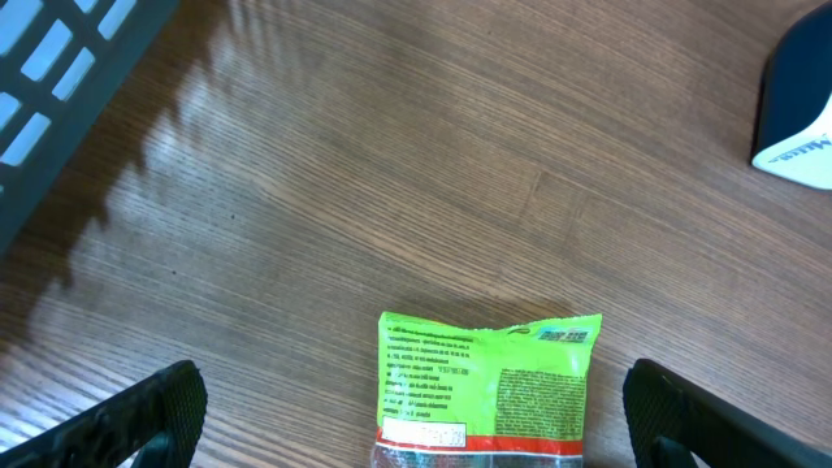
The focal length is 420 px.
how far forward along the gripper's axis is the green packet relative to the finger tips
106 millimeters

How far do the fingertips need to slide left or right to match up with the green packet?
38 millimeters to the right

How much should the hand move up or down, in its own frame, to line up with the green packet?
111 millimeters down

